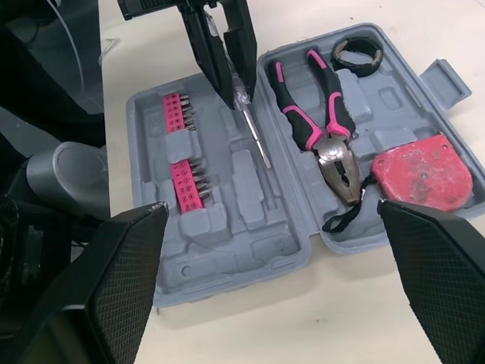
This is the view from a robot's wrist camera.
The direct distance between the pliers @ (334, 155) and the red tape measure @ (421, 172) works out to 6.1 cm.
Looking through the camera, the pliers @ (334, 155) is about 23.7 cm away.
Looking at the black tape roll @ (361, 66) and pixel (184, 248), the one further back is the black tape roll @ (361, 66).
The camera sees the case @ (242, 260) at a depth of 22.1 cm.
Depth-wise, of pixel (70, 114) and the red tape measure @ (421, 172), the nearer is the red tape measure @ (421, 172).
